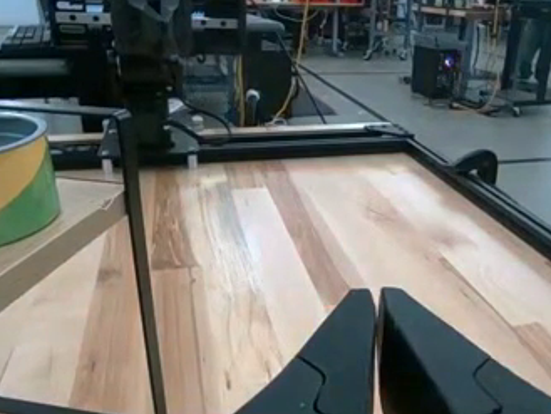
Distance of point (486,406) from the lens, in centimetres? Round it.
6 cm.
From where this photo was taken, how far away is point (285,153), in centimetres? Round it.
79 cm.
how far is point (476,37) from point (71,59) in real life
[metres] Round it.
4.77 m.
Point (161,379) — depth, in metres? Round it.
0.30 m.
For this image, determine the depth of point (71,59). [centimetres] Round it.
114 cm.
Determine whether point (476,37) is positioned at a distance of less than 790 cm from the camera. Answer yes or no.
Yes.
